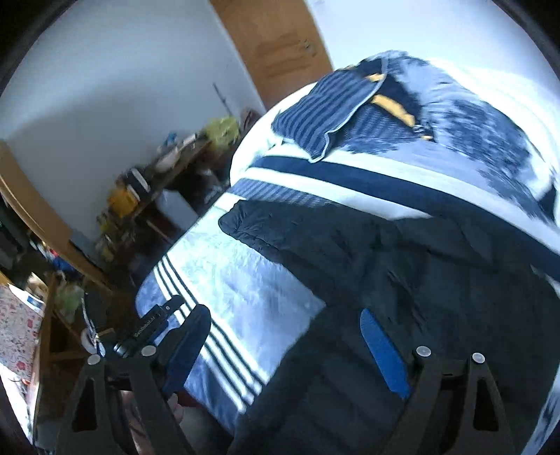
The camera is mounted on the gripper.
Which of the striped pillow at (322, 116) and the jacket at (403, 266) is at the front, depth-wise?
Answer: jacket
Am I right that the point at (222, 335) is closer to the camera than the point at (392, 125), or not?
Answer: yes
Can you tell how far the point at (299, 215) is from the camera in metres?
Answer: 0.551
